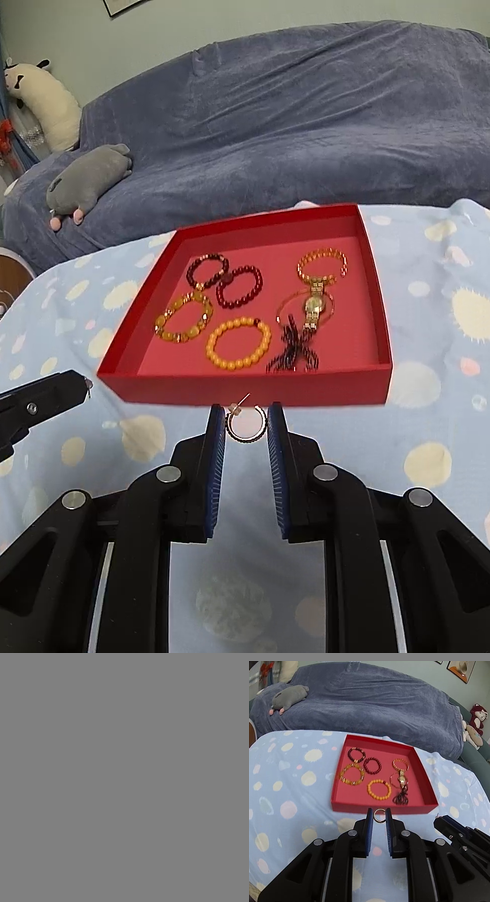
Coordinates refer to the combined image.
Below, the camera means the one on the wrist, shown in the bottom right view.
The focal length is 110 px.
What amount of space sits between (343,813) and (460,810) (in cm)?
38.1

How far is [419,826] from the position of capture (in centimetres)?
24.4

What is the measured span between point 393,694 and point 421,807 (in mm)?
1199

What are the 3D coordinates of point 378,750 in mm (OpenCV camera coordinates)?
(33, -109, 396)

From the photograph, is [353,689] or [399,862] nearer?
[399,862]

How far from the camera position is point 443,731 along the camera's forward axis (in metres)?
0.950

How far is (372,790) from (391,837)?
0.688 ft

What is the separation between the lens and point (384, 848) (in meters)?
0.202

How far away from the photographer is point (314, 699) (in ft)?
2.830

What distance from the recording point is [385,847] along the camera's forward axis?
0.203m

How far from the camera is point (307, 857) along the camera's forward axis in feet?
0.180

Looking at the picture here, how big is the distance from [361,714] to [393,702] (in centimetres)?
45.9

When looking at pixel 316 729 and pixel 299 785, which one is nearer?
pixel 299 785

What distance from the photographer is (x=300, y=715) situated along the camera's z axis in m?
0.668

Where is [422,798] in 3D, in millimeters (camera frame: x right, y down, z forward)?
(152, 49, 302)

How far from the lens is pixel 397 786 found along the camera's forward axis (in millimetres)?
313

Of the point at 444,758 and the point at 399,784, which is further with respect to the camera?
the point at 444,758
